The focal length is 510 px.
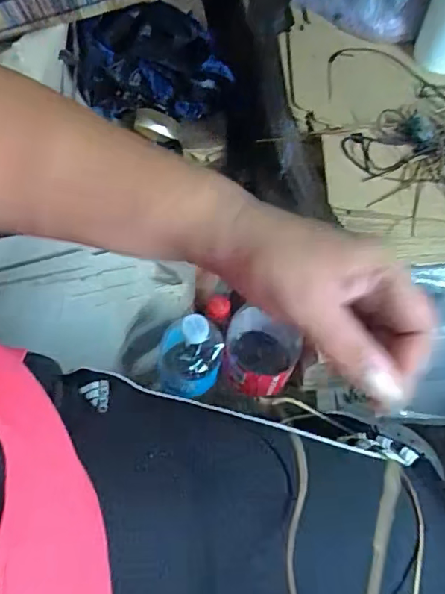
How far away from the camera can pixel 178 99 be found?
0.561 metres

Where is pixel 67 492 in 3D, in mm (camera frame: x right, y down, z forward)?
(-74, 92, 255)

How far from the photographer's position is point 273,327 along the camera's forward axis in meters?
0.647

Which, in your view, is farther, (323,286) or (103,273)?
(103,273)

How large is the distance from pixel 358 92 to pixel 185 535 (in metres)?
0.413

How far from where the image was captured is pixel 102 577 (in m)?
0.263

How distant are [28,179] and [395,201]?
288 millimetres

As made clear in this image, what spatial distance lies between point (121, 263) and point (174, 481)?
0.329 meters

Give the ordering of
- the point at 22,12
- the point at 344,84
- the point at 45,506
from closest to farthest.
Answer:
the point at 45,506
the point at 22,12
the point at 344,84

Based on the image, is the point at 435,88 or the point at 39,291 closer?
the point at 435,88

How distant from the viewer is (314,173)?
1.473 feet

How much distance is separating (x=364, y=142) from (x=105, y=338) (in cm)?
40.7

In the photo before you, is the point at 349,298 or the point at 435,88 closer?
the point at 349,298

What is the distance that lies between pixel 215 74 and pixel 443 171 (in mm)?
265

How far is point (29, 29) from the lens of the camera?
419mm

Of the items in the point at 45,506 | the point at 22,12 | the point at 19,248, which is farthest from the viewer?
the point at 19,248

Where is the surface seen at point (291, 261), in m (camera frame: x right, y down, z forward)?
(0.034, -0.018, 0.247)

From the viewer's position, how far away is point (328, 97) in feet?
1.595

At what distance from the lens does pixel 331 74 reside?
0.490 m

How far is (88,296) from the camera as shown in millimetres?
616

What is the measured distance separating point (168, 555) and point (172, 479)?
40 mm

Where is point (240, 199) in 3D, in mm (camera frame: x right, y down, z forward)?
(9, -50, 257)

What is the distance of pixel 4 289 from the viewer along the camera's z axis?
0.579m
